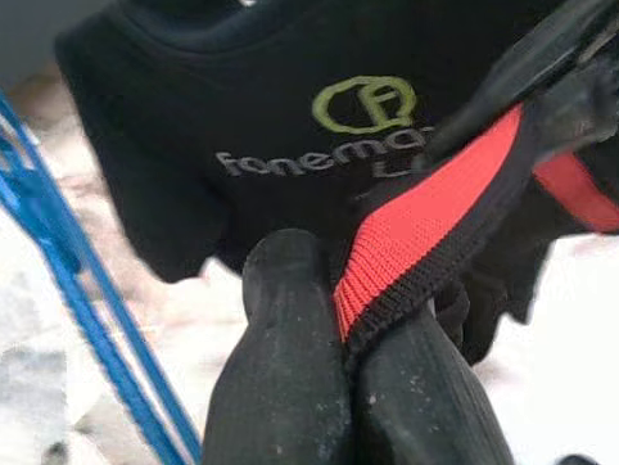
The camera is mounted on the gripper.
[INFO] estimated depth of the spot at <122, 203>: 0.46 m
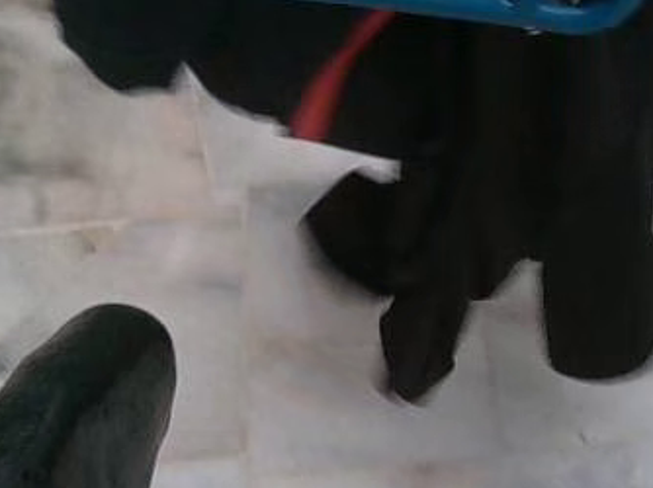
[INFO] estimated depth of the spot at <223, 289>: 0.91 m
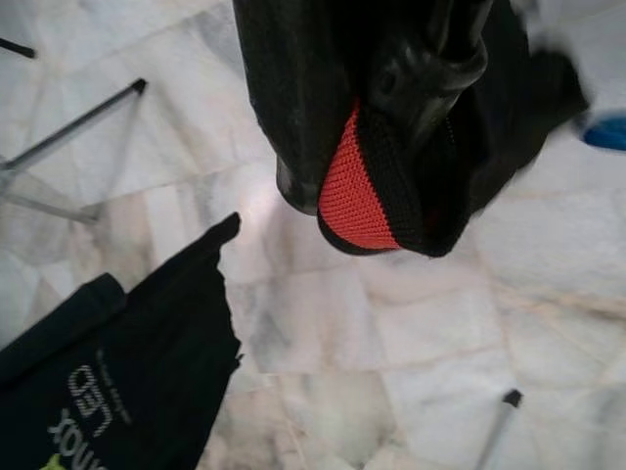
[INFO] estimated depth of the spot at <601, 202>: 0.69 m
